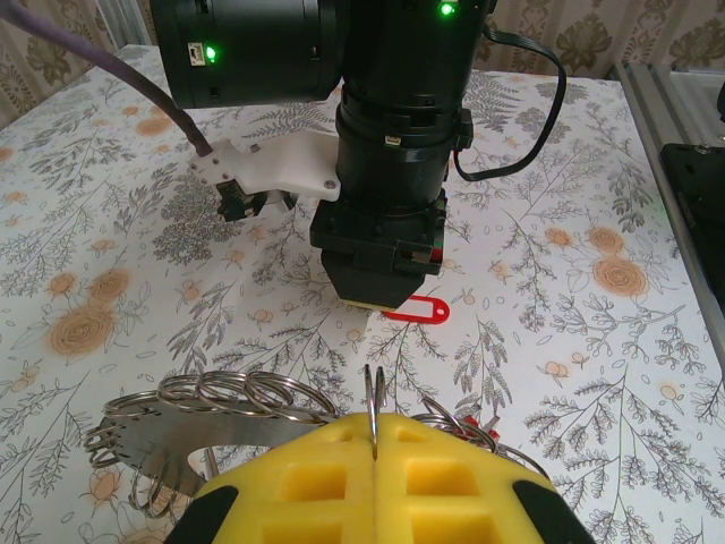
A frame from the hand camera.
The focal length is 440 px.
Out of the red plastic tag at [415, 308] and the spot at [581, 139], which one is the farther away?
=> spot at [581, 139]
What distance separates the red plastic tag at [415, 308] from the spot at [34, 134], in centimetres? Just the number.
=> 48.3
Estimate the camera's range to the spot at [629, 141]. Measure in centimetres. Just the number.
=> 46.2
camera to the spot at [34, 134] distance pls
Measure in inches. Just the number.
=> 19.5
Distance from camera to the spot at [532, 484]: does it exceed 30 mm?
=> yes
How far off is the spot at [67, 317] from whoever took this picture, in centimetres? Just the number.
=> 32.0
